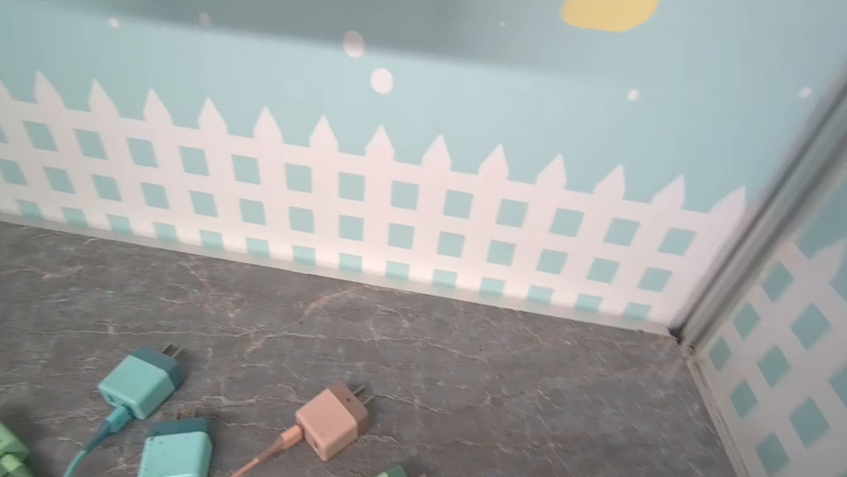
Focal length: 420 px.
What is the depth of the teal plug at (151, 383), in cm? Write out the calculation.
True size ≈ 4.6 cm
Opposite edges: (126, 358), (166, 398)
Apparent size = √((166 - 126)² + (398 - 358)²) = 57 px
Distance from the camera = focal length · true size / apparent size = 420 · 4.6 / 57 = 33.9 cm
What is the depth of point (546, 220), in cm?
46.3
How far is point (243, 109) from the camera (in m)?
0.43
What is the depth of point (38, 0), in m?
0.39
